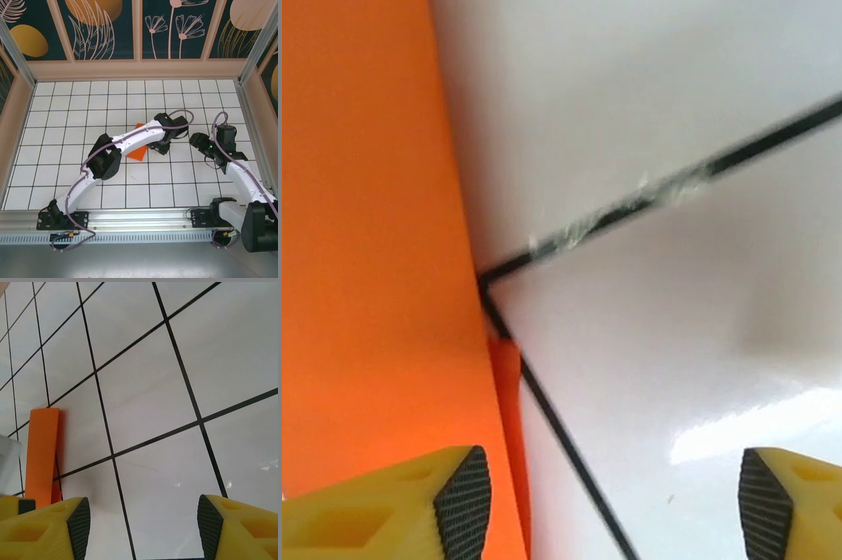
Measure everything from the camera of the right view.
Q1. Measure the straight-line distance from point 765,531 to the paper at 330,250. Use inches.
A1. 4.6

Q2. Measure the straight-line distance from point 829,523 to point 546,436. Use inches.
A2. 3.4

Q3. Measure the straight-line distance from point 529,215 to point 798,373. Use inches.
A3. 2.7

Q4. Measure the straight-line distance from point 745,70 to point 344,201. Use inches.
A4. 3.8

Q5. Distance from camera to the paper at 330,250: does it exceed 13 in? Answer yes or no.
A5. No

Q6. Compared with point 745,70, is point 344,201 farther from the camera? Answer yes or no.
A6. Yes

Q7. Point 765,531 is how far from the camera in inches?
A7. 3.0

